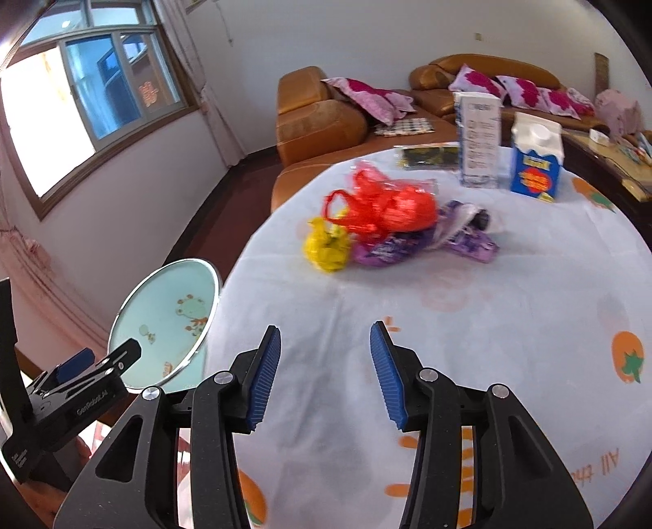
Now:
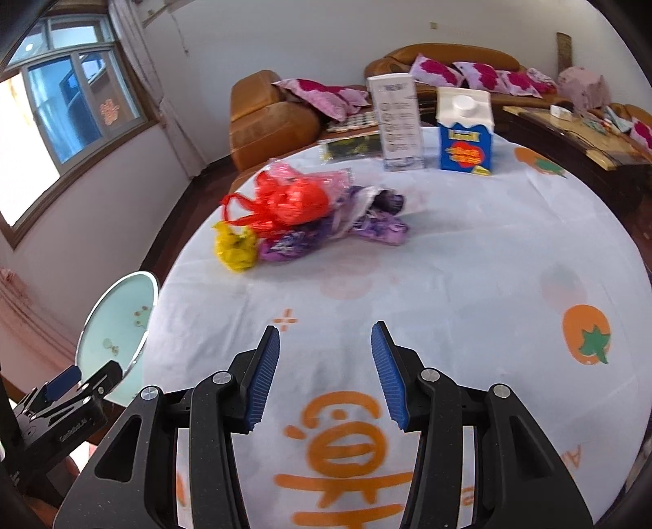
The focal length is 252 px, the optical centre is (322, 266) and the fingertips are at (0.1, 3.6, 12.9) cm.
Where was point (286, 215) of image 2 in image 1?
[395, 222]
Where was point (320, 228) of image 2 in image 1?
[421, 238]
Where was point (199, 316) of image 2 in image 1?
[283, 316]
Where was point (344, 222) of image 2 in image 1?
[443, 235]
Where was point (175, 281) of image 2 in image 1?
[247, 275]
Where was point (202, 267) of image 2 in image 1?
[282, 263]
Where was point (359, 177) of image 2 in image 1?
[441, 189]
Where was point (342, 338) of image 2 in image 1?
[446, 349]
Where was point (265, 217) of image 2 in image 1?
[366, 220]
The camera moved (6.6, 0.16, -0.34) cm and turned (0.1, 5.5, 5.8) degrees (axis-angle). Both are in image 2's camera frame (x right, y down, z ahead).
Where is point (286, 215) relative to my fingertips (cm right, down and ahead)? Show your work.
Match in image 1: (395, 222)
Lens distortion: small
Without the rotation = (395, 222) rotated by (-0.1, -5.5, -5.8) degrees = (365, 218)
Shift in x = 365 - 286 = 79 px
Pixels from centre = 365 - 322 = 43 px
Depth = (focal length × move right - pixels from centre × move ahead) / shift = (252 × 6.6 - 43 × (-0.34)) / 79 = (1663.2 - (-14.62)) / 79 = 1677.82 / 79 = 21.2 cm
Right of the camera = (x - centre x) × depth / focal length = (286 - 322) × 21.2 / 252 = -3.0 cm
Down from the camera = (y - centre y) × depth / focal length = (215 - 266) × 21.2 / 252 = -4.3 cm
Offset = (right, down, depth) - fingertips = (-3.0, -4.3, 21.2) - (0.1, 3.6, 12.9) = (-3.1, -7.9, 8.3) cm
Is that point where the fingertips would close? no
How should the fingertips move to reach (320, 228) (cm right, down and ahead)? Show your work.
Match in image 1: (421, 238)
Lens distortion: too large to triangulate
Estimated depth ≈ 22.2 cm
Right of the camera = (x - centre x) × depth / focal length = (320 - 322) × 22.2 / 252 = -0.2 cm
Down from the camera = (y - centre y) × depth / focal length = (228 - 266) × 22.2 / 252 = -3.3 cm
Offset = (right, down, depth) - fingertips = (-0.2, -3.3, 22.2) - (0.1, 3.6, 12.9) = (-0.3, -6.9, 9.3) cm
Is that point where the fingertips would close? no
